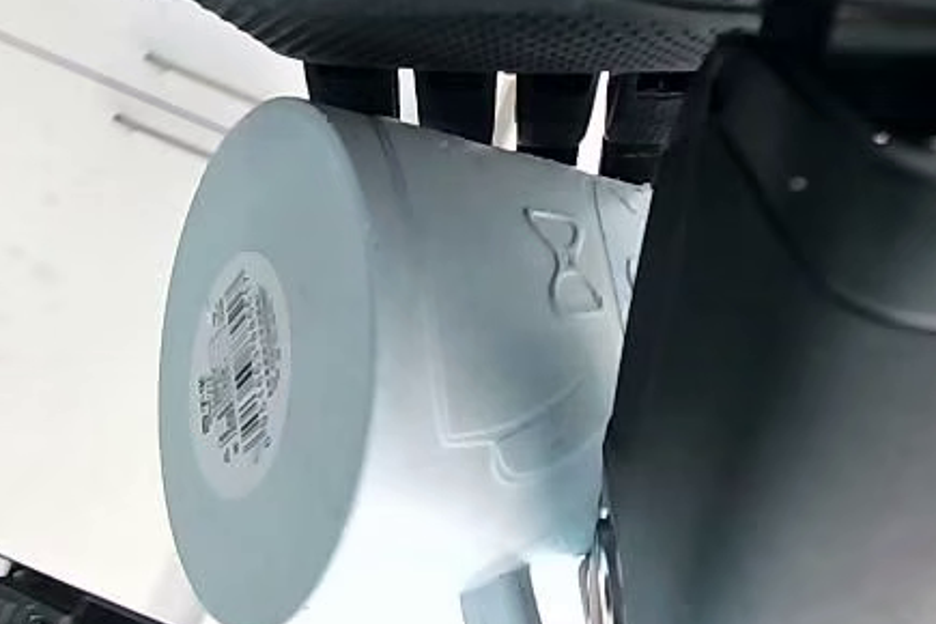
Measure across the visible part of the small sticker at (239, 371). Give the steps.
Real size ~ 3.5 cm
Endpoints: (239, 254), (239, 495)
Apparent size = 495 - 254 = 241 px
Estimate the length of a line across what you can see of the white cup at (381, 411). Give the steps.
Real size ~ 6.0 cm
Endpoints: (351, 595), (427, 132)
Apparent size = sqrt((427 - 351)**2 + (595 - 132)**2) = 469 px
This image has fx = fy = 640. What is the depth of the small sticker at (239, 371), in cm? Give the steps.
Distance from the camera = focal length * real size / apparent size = 640 * 3.5 / 241 = 9.3 cm
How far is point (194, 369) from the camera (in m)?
0.105
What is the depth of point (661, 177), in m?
0.060
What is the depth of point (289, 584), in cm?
7.8
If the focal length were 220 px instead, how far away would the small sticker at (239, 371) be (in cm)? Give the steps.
Distance from the camera = focal length * real size / apparent size = 220 * 3.5 / 241 = 3.2 cm
